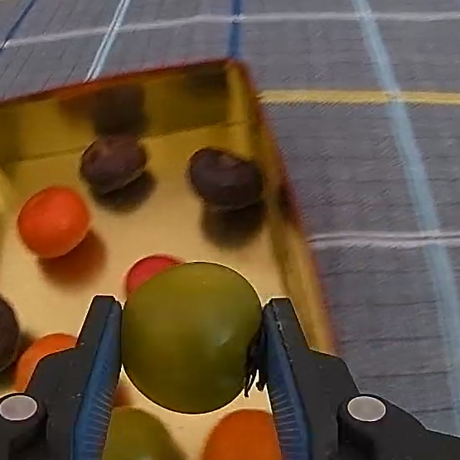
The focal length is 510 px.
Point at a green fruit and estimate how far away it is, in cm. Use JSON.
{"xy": [188, 322], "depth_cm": 10.7}
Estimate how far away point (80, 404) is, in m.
0.077
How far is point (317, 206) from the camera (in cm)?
25.9
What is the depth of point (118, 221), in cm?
27.1
